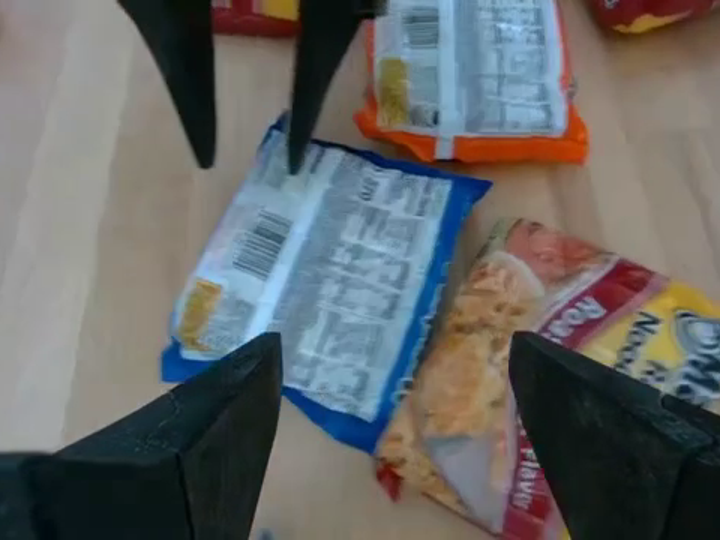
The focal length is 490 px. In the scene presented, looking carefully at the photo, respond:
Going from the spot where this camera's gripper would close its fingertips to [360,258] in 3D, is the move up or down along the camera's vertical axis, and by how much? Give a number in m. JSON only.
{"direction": "up", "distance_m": 0.025}

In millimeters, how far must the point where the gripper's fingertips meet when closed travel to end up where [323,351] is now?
87

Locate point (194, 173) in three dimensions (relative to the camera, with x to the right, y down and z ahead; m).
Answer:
(-0.090, -0.052, 0.263)

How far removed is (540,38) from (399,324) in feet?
0.537

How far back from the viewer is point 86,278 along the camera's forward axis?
242mm

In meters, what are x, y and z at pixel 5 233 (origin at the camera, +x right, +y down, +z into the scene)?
(-0.189, -0.020, 0.255)

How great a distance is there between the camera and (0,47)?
31.1 cm

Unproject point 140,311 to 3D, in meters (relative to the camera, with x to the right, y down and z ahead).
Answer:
(-0.106, 0.020, 0.233)

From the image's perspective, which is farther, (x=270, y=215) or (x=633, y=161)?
(x=633, y=161)

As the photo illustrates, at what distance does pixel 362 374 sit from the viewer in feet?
0.622

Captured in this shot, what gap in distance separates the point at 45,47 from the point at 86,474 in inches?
14.13

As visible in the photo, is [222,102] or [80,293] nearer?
[80,293]

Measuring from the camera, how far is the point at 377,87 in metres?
0.234

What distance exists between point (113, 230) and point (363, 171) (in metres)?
0.136

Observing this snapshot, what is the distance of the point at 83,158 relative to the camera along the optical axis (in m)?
0.272

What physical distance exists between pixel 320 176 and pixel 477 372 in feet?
0.360

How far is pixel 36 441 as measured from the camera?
0.212 metres

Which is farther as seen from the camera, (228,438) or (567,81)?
(567,81)

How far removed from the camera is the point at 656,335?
17.7 cm

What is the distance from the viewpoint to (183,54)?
18.3 centimetres

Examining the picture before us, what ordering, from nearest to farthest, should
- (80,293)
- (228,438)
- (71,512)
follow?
1. (71,512)
2. (228,438)
3. (80,293)

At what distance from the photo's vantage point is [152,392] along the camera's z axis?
0.714ft

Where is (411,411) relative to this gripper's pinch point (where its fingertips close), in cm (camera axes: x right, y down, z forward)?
(1.0, 3.4, 7.5)

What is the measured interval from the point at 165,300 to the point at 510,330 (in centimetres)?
16.0

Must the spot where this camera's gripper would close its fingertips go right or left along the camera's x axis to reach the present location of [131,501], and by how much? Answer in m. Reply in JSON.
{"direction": "left", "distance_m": 0.032}

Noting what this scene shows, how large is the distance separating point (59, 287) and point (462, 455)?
0.208 m

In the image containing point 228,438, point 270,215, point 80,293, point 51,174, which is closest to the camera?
point 228,438
